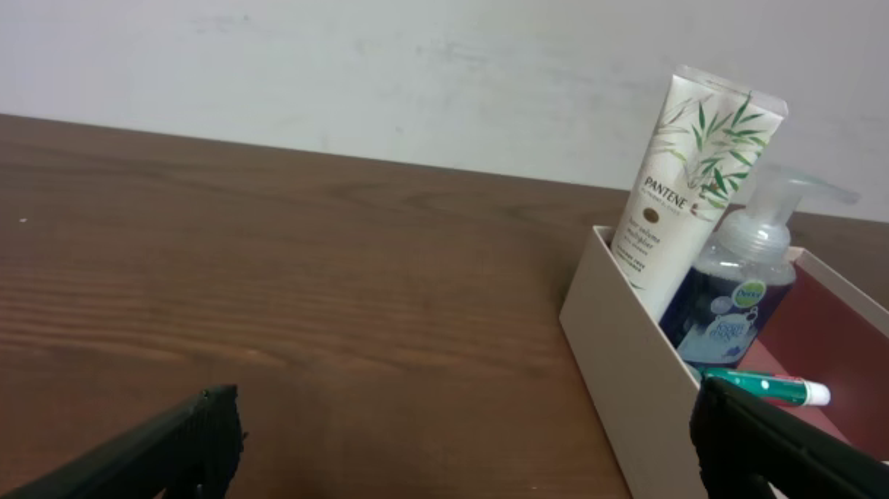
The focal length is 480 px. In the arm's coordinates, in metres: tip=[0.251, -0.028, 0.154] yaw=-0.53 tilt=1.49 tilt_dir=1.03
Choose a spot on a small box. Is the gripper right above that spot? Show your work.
Small box: pixel (835, 340)
Where the gripper would land: below the picture
Offset right in the picture: about 0.309 m
Offset up in the picture: about 0.197 m
Picture right, in the arm's axes = (cos(yaw), sin(yaw)) = (cos(-0.53), sin(-0.53)) = (0.863, -0.506)
Picture up, in the arm's axes = (-sin(yaw), cos(yaw)) = (0.506, 0.863)
Move = offset right * picture right + offset up * picture up = 0.309 * (0.863, -0.506) + 0.197 * (0.506, 0.863) = (0.366, 0.014) m
Target = tip + move = (0.251, -0.028) + (0.366, 0.014) = (0.617, -0.014) m
Distance to move = sqrt(0.366^2 + 0.014^2) = 0.366 m
Lined up (within 0.02 m)? 0.366 >= 0.02, so no
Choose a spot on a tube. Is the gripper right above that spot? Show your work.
Tube: pixel (721, 118)
Where the gripper would land: below the picture
Offset right in the picture: about 0.144 m
Offset up in the picture: about 0.194 m
Picture right, in the arm's axes = (cos(yaw), sin(yaw)) = (cos(-0.53), sin(-0.53)) = (0.863, -0.506)
Picture up, in the arm's axes = (-sin(yaw), cos(yaw)) = (0.506, 0.863)
Move = offset right * picture right + offset up * picture up = 0.144 * (0.863, -0.506) + 0.194 * (0.506, 0.863) = (0.222, 0.095) m
Target = tip + move = (0.251, -0.028) + (0.222, 0.095) = (0.473, 0.067) m
Distance to move = sqrt(0.222^2 + 0.095^2) = 0.241 m
Lined up (within 0.02 m)? 0.241 >= 0.02, so no
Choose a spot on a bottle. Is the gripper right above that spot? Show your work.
Bottle: pixel (737, 282)
Where the gripper would land: below the picture
Offset right in the picture: about 0.208 m
Offset up in the picture: about 0.194 m
Picture right, in the arm's axes = (cos(yaw), sin(yaw)) = (cos(-0.53), sin(-0.53)) = (0.863, -0.506)
Picture up, in the arm's axes = (-sin(yaw), cos(yaw)) = (0.506, 0.863)
Move = offset right * picture right + offset up * picture up = 0.208 * (0.863, -0.506) + 0.194 * (0.506, 0.863) = (0.278, 0.062) m
Target = tip + move = (0.251, -0.028) + (0.278, 0.062) = (0.529, 0.034) m
Distance to move = sqrt(0.278^2 + 0.062^2) = 0.285 m
Lined up (within 0.02 m)? 0.285 >= 0.02, so no
